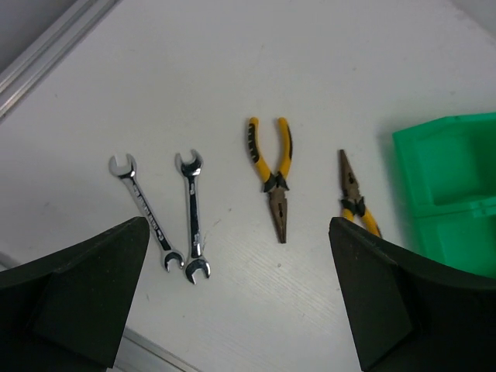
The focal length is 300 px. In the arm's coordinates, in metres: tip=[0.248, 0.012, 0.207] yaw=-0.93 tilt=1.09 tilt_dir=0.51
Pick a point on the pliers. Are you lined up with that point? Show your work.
Pliers: pixel (274, 184)
Where the gripper would land if lowered vertically: (203, 238)
Gap right in the image ≈ 0.085 m
Gap up in the image ≈ 0.066 m
Image right, in the arm's axes = (cos(yaw), sin(yaw)) = (cos(-0.93), sin(-0.93)) = (0.598, -0.802)
Image up, in the arm's axes = (-sin(yaw), cos(yaw)) = (0.802, 0.598)
Move = gap right × image right + gap up × image up = 0.085 × (0.598, -0.802) + 0.066 × (0.802, 0.598) = (0.104, -0.029) m
New position = tip + move = (0.248, 0.012) + (0.104, -0.029) = (0.352, -0.017) m
Length of the move = √(0.104² + (-0.029)²) = 0.108 m
Lined up (within 0.02 m)? 0.108 ≥ 0.02, so no
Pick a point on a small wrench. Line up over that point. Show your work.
Small wrench: pixel (126, 172)
Where the gripper would land if lowered vertically: (203, 238)
Gap right in the image ≈ -0.090 m
Gap up in the image ≈ 0.075 m
Image right, in the arm's axes = (cos(yaw), sin(yaw)) = (cos(-0.93), sin(-0.93)) = (0.598, -0.802)
Image up, in the arm's axes = (-sin(yaw), cos(yaw)) = (0.802, 0.598)
Move = gap right × image right + gap up × image up = -0.090 × (0.598, -0.802) + 0.075 × (0.802, 0.598) = (0.006, 0.117) m
New position = tip + move = (0.248, 0.012) + (0.006, 0.117) = (0.254, 0.129) m
Length of the move = √(0.006² + 0.117²) = 0.117 m
Lined up before moving (within 0.02 m)? 0.117 ≥ 0.02, so no
